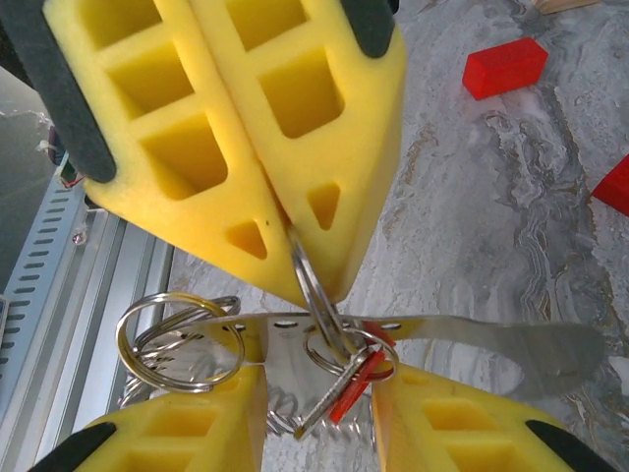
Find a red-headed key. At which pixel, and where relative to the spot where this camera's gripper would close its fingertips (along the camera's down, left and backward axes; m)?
[356, 382], offset (-0.003, -0.008, 0.009)

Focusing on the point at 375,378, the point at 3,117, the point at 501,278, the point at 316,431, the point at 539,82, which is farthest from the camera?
the point at 3,117

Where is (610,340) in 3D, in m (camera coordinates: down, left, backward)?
(0.063, -0.179, -0.231)

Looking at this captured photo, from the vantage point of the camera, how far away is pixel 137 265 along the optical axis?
0.300 meters

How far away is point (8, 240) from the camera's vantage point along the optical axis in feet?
1.075

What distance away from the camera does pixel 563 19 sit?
15.44 inches

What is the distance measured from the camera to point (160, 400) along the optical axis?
0.239 ft

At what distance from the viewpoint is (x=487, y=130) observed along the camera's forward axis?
327 millimetres

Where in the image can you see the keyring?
(313, 296)

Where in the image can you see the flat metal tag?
(491,342)

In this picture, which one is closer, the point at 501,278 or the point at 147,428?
the point at 147,428

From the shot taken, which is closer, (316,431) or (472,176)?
(316,431)

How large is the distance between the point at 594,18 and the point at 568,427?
0.399 metres

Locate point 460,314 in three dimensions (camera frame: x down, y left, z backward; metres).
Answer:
(0.051, -0.095, -0.250)

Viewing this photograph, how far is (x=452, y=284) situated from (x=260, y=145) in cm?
23.4

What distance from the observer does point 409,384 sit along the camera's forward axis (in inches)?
3.02

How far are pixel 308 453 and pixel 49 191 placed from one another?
323 mm

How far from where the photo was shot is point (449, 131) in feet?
1.089

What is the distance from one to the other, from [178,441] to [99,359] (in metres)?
0.245

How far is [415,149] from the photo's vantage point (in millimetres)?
326
